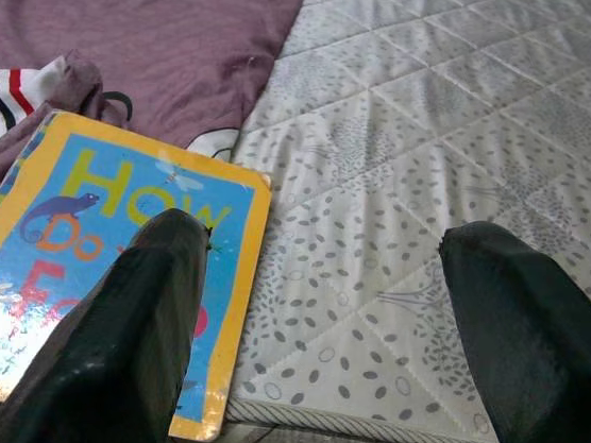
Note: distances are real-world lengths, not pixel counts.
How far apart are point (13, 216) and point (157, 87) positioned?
181 millimetres

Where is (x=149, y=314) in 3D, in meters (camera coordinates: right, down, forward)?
(-0.022, 0.014, 0.064)

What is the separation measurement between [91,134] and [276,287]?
17.2cm

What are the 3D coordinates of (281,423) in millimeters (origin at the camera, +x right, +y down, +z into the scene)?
(-8, 114, 247)

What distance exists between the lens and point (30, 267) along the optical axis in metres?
0.251

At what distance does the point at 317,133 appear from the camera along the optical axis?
41.6 cm

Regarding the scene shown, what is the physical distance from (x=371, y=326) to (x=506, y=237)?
0.216 meters

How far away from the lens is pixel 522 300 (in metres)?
0.069

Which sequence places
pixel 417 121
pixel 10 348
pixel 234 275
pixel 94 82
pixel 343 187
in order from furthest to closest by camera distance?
1. pixel 417 121
2. pixel 343 187
3. pixel 94 82
4. pixel 234 275
5. pixel 10 348

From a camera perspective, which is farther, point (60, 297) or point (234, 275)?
point (234, 275)

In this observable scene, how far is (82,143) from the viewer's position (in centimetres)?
30.2

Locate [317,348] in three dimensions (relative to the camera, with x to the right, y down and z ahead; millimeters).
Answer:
(14, 81, 278)

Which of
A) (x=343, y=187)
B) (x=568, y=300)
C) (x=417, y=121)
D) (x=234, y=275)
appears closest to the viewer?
(x=568, y=300)

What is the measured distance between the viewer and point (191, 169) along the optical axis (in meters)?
0.319

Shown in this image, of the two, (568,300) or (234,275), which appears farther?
(234,275)

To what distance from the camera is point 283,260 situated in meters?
0.318

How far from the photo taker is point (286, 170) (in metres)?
0.378

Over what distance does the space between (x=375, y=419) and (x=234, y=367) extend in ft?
0.291

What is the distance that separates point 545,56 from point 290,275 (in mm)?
496

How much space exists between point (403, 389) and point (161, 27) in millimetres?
434

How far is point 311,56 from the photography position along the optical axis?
0.506 metres

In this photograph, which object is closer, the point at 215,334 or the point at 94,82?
the point at 215,334

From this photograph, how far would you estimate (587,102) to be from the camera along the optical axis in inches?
19.89
